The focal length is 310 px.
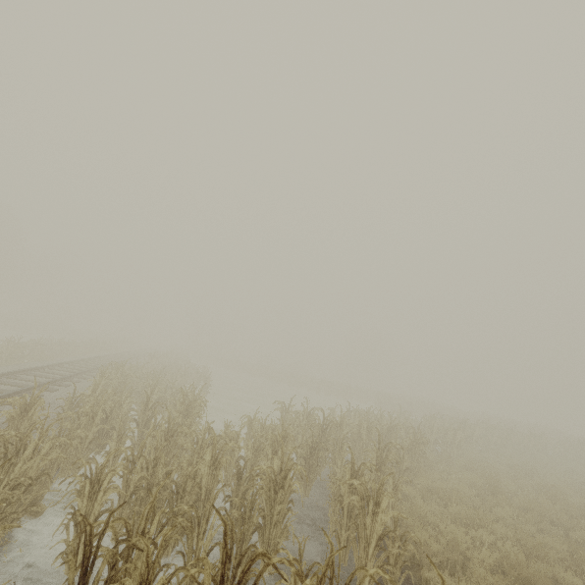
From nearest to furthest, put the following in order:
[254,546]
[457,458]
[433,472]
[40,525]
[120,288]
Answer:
[254,546] → [40,525] → [433,472] → [457,458] → [120,288]

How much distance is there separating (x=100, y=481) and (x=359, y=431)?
9.51 metres

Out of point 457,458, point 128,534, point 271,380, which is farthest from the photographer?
point 271,380

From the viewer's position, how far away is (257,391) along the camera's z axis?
31.5 meters

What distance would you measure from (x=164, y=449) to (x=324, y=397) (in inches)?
1322

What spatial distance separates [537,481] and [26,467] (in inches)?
682

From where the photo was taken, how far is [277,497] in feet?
17.1

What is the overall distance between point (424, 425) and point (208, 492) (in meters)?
14.3

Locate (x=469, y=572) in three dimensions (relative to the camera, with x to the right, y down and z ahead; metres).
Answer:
(3.22, 5.13, 5.59)

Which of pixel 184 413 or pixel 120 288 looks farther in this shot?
pixel 120 288

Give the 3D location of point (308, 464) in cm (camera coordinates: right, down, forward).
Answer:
(43, 469, 832)

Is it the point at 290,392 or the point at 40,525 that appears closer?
the point at 40,525

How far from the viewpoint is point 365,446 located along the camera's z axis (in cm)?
1162

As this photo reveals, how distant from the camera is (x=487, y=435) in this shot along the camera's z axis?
20.9 metres

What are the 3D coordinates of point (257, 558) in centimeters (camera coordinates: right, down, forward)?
(-30, 230, 263)

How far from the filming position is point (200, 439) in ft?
24.3

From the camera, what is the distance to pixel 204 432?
7241mm

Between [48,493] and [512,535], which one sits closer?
[48,493]
